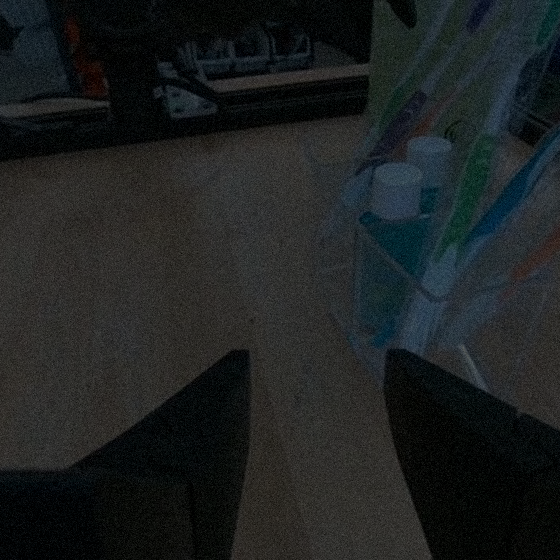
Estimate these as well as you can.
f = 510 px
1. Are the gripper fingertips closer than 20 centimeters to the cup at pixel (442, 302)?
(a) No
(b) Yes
b
